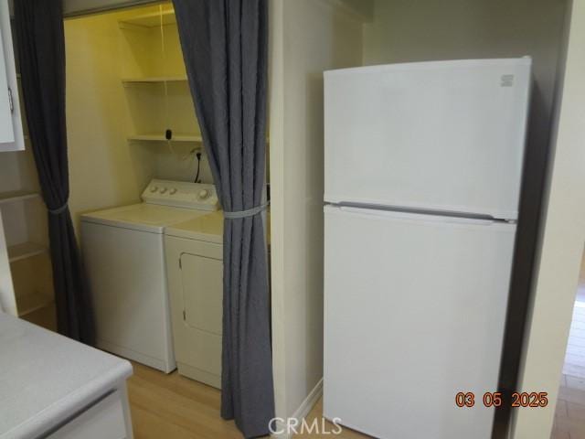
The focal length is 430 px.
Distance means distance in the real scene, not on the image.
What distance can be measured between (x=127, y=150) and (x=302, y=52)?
5.42ft

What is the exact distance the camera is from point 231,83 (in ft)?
5.44

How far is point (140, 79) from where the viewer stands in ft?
9.20

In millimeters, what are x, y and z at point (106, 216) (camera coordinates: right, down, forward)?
(-1107, -19, 2574)

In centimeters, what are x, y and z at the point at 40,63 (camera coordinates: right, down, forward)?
(-131, -81, 225)

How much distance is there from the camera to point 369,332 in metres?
1.91

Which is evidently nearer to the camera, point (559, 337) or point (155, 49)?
point (559, 337)

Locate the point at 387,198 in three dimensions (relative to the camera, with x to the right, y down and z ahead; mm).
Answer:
(382, -83, 1746)

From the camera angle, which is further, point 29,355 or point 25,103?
point 25,103

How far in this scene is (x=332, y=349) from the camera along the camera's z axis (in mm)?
2023

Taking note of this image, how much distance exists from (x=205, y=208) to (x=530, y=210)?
6.03ft

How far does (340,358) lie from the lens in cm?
201

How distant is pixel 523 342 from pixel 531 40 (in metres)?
1.39

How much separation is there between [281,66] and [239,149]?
36 cm

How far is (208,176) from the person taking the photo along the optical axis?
2922 mm

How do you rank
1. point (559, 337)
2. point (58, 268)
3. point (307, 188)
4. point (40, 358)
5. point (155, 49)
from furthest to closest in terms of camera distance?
point (155, 49)
point (58, 268)
point (307, 188)
point (559, 337)
point (40, 358)

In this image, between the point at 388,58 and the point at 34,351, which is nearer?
the point at 34,351

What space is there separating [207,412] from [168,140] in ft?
5.42

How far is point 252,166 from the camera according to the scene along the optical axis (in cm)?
177

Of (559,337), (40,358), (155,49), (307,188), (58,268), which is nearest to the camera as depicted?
(40,358)

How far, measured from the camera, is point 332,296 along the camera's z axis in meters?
1.96

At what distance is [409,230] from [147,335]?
1667 millimetres

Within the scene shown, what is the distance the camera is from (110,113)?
9.23 feet
